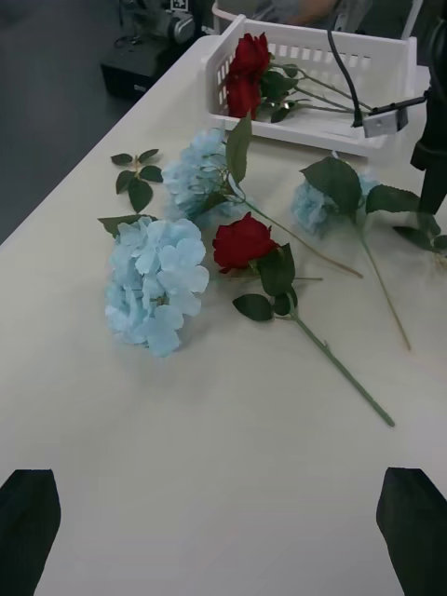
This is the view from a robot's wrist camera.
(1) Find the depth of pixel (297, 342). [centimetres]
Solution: 45.3 cm
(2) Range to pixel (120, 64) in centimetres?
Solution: 215.7 cm
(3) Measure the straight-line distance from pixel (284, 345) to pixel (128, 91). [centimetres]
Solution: 229.3 cm
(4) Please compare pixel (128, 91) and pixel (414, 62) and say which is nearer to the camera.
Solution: pixel (414, 62)
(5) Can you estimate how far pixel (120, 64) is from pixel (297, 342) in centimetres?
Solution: 234.3 cm
